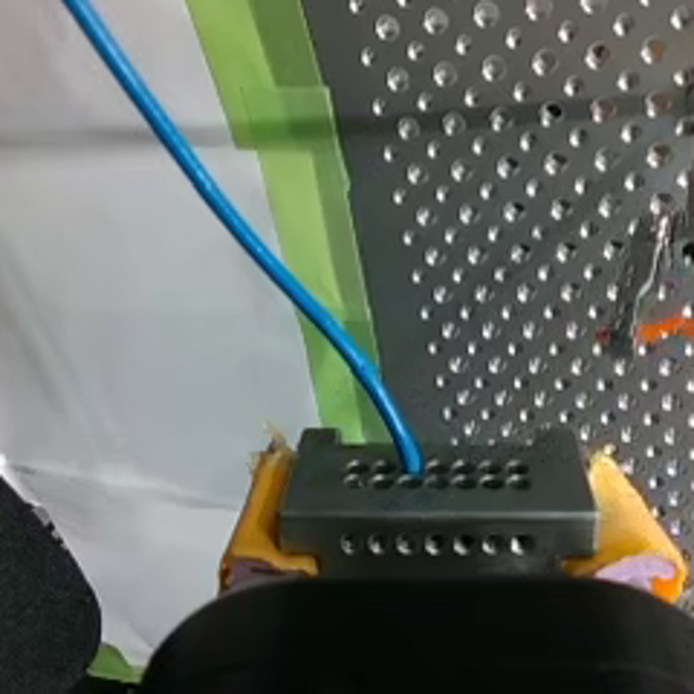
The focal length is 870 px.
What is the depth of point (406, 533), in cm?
11.2
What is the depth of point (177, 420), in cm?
52.7
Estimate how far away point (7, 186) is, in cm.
45.7
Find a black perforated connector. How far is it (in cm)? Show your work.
Location: (438, 487)
Edges: (281, 501), (591, 501)
Apparent size = 591 - 281 = 310 px
Real size ≈ 4.0 cm
Depth = focal length · real size / apparent size = 870 · 4.0 / 310 = 11.2 cm
